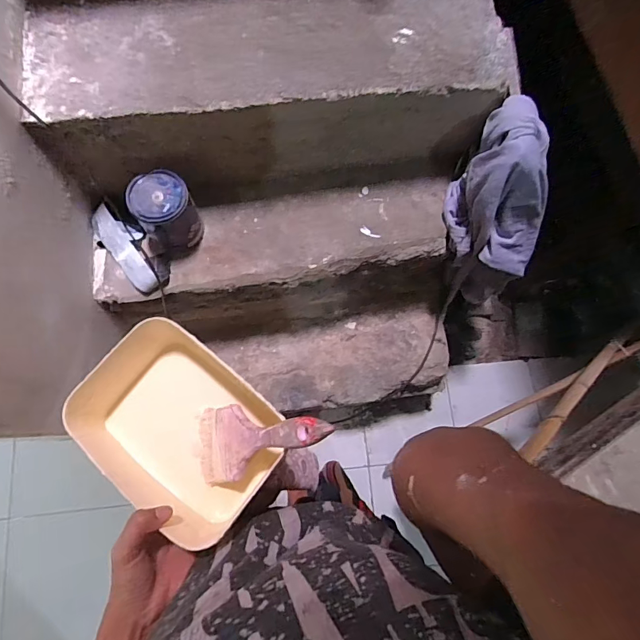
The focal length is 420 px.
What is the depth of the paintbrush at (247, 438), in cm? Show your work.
Opposite edges: (200, 453), (334, 428)
True size across the view ≈ 12.8 cm
Size in pixels = sqrt((334 - 200)^2 + (453 - 428)^2) = 136 px
Distance = focal length * true size / size in pixels = 420 * 12.8 / 136 = 39.5 cm
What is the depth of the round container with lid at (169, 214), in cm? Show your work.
Opposite edges: (143, 173), (184, 255)
True size across the view ≈ 18.1 cm
Size in pixels = sqrt((184 - 143)^2 + (255 - 173)^2) = 92 px
Distance = focal length * true size / size in pixels = 420 * 18.1 / 92 = 82.6 cm
